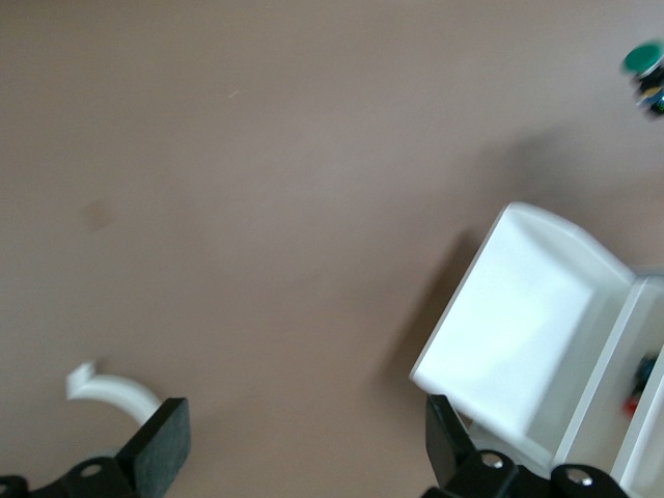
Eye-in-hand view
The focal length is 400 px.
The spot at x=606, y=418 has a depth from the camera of 449 millimeters.
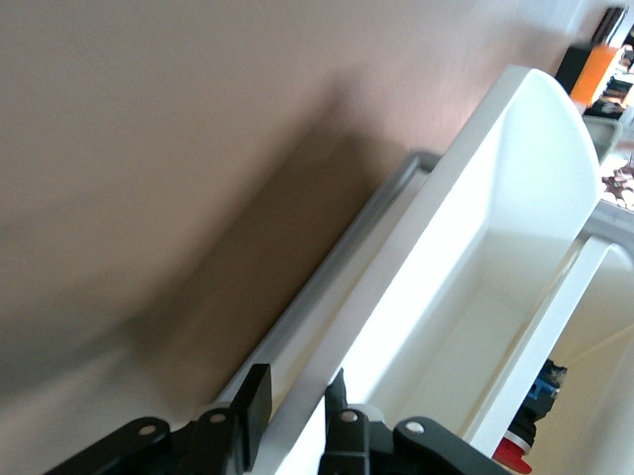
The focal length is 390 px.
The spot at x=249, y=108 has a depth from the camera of 169 millimeters.
